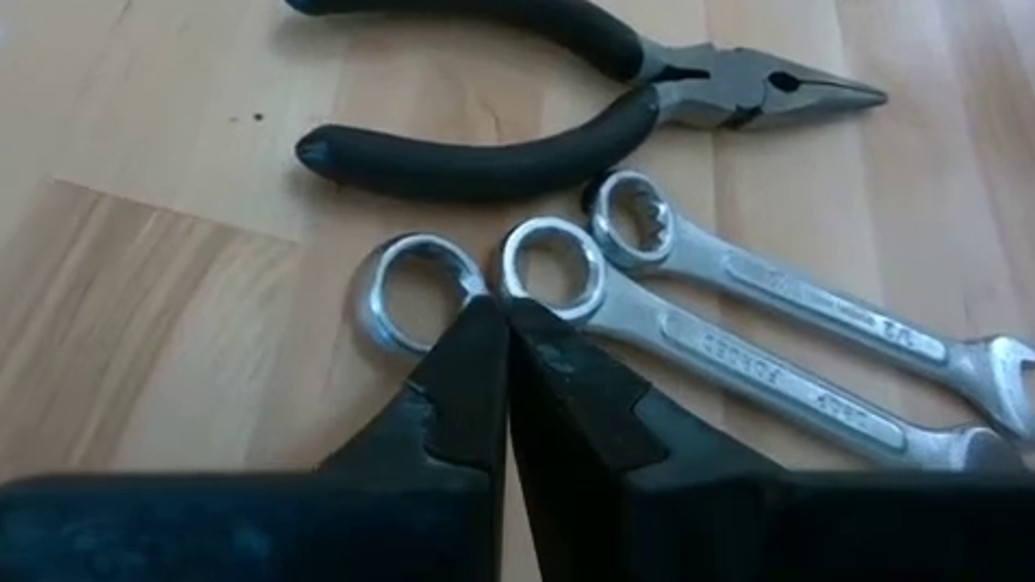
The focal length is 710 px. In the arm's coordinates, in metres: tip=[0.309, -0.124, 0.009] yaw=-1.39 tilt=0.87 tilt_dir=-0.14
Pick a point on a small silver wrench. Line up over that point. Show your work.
Small silver wrench: pixel (979, 368)
Going straight down, the gripper lands at: (463, 352)
Offset right in the image: about 0.126 m
Offset up in the image: about 0.006 m, after correcting for the viewing angle (in raw pixels, the point is below the landing spot)
Image right, in the arm's axes = (cos(yaw), sin(yaw)) = (cos(-1.39), sin(-1.39)) = (0.180, -0.984)
Image up, in the arm's axes = (-sin(yaw), cos(yaw)) = (0.984, 0.180)
Move = offset right * image right + offset up * image up = 0.126 * (0.180, -0.984) + 0.006 * (0.984, 0.180) = (0.029, -0.123) m
Goal = tip + move = (0.309, -0.124) + (0.029, -0.123) = (0.338, -0.247) m
Length of the move = sqrt(0.029^2 + (-0.123)^2) = 0.126 m
Lined up to begin with (within 0.02 m)? 0.126 >= 0.02, so no
